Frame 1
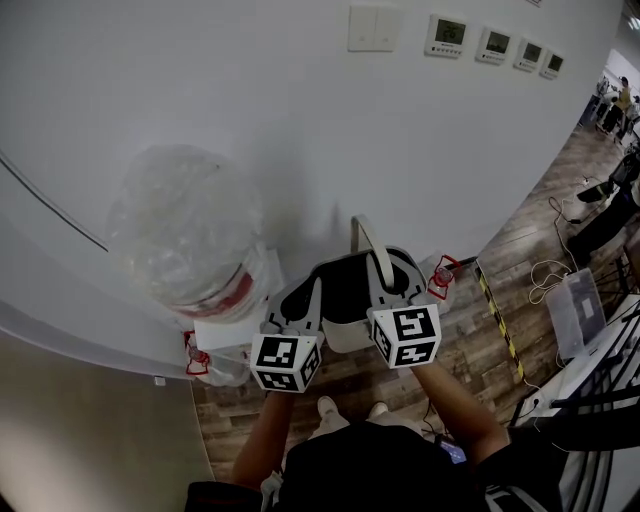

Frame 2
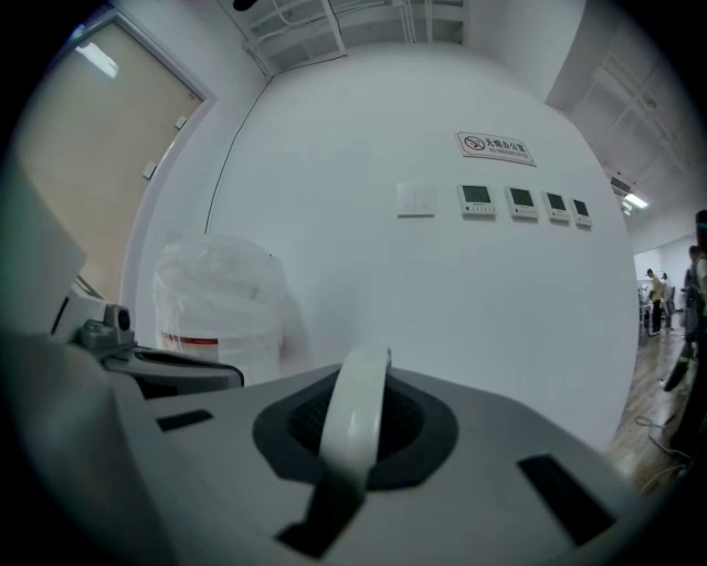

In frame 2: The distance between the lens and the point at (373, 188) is 0.397 meters.
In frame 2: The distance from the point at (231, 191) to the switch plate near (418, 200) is 0.733 meters.
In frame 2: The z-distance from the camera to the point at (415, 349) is 0.329 meters.
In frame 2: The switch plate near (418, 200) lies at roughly 0.366 meters from the camera.
